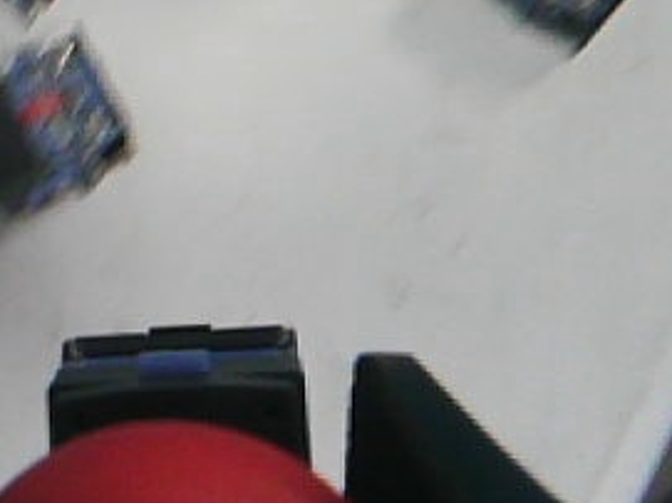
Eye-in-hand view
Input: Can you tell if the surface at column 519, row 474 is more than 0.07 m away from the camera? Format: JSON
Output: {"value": true}
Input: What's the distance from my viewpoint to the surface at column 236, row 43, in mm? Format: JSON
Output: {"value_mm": 364}
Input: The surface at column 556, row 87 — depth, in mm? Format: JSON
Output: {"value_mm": 363}
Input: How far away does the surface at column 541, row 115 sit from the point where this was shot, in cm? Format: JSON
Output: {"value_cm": 36.2}
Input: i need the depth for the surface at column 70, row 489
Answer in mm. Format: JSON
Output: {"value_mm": 100}
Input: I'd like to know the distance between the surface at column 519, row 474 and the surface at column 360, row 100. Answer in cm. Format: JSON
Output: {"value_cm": 27.1}
